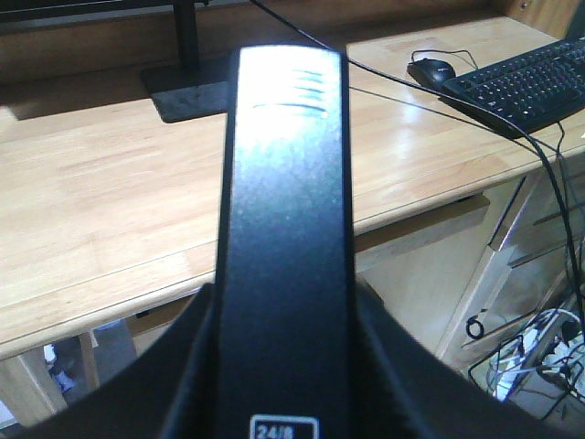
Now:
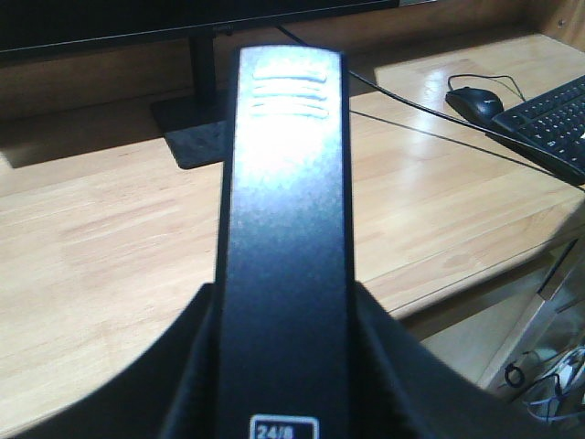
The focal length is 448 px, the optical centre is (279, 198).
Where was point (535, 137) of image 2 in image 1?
[478, 98]
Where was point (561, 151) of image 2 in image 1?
[500, 109]
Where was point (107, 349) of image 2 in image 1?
[94, 251]
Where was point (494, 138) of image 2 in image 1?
[444, 101]
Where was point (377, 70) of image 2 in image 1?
[348, 46]
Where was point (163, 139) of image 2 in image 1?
[149, 99]
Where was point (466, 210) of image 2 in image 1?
[410, 157]
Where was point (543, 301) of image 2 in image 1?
[493, 252]
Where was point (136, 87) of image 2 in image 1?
[128, 56]
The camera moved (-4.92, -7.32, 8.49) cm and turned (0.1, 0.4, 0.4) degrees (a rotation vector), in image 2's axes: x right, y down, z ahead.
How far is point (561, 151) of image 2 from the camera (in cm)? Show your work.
In image 1: (500, 109)
Lens distortion: small
Without the rotation = (500, 109) rotated by (-0.1, -0.4, -0.4) degrees = (495, 109)
Shift in x = 495 - 561 = -66 px
Pixels from centre = 495 - 279 = 216 px
Depth = (focal length × move right - pixels from centre × move ahead) / shift = (448 × (-4.92) - 216 × 8.49) / (-66) = (-2204.16 - 1833.84) / (-66) = -4038 / (-66) = 61.2 cm
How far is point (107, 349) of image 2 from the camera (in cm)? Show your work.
In image 1: (94, 251)
Lens distortion: small
Without the rotation = (94, 251) rotated by (-0.1, -0.4, -0.4) degrees = (91, 253)
Shift in y = 253 - 349 = -96 px
Pixels from centre = 253 - 198 = 55 px
Depth = (focal length × move down - pixels from centre × move ahead) / shift = (448 × (-7.32) - 55 × 8.49) / (-96) = (-3279.36 - 466.95) / (-96) = -3746.31 / (-96) = 39.0 cm
